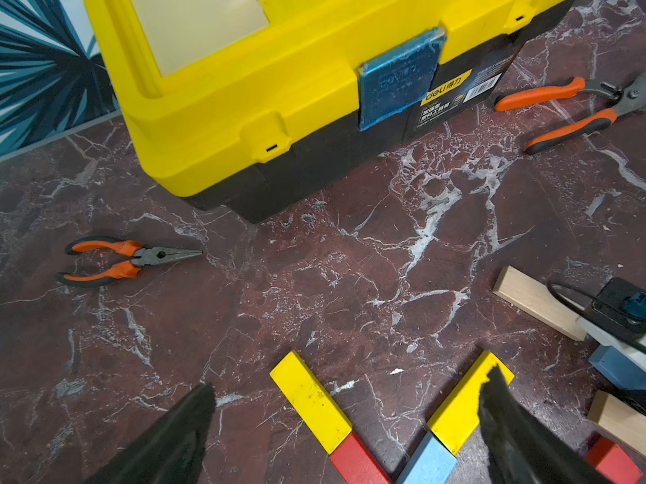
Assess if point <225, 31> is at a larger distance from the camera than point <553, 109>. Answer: No
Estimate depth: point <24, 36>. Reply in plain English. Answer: 0.31 m from the camera.
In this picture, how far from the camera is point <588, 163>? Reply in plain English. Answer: It's roughly 0.30 m from the lens.
